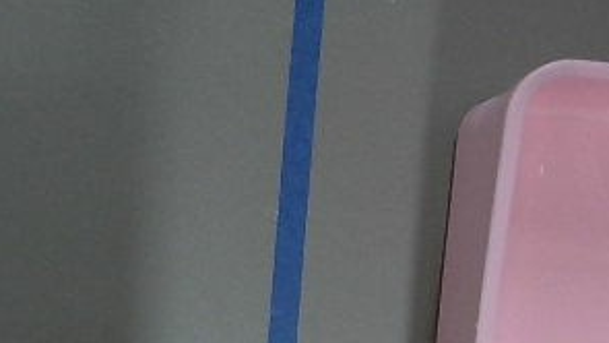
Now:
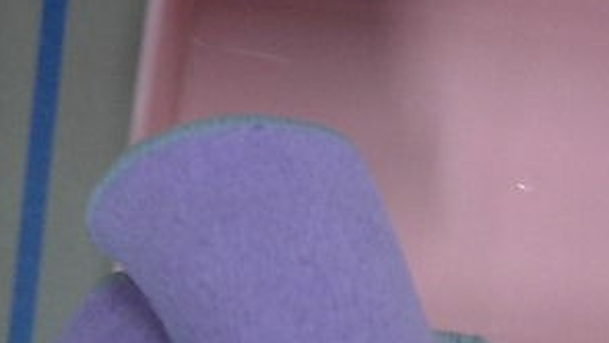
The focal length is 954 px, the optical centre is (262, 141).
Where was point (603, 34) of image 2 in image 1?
out of view
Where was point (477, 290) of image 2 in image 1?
out of view
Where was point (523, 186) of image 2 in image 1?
out of view
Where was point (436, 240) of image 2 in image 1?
out of view
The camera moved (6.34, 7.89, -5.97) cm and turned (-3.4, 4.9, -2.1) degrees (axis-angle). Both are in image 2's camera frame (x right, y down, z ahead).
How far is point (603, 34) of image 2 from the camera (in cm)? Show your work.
In image 1: out of view, so can't triangulate
Depth ~ 39.9 cm
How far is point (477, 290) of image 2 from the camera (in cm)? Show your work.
In image 1: out of view, so can't triangulate
Depth ~ 40.5 cm
